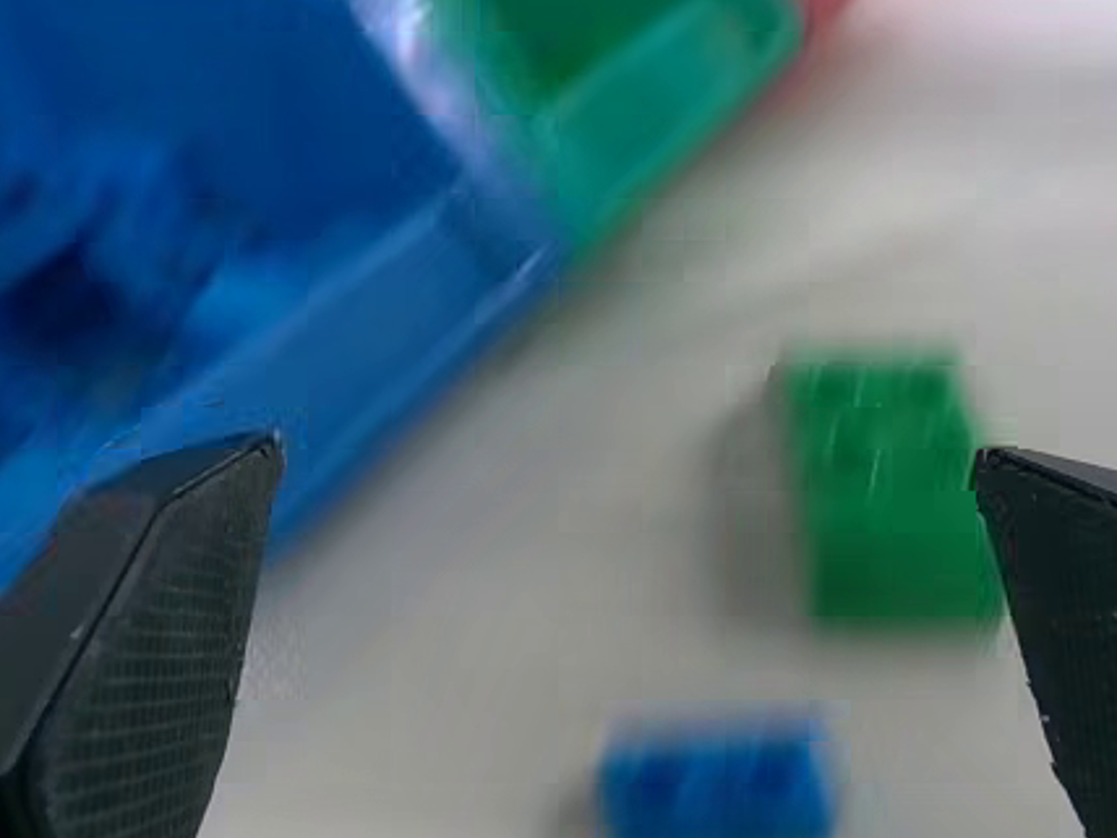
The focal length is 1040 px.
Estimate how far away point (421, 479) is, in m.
0.209
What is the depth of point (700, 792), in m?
0.143
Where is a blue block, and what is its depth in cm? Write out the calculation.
Pixel: (719, 792)
Endpoints: (596, 805), (834, 781)
Span in pixels = √((834 - 596)² + (805 - 781)²) = 239 px
Actual span ≈ 3.3 cm
Depth = focal length · actual span / span in pixels = 1040 · 3.3 / 239 = 14.4 cm
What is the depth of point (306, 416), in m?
0.169
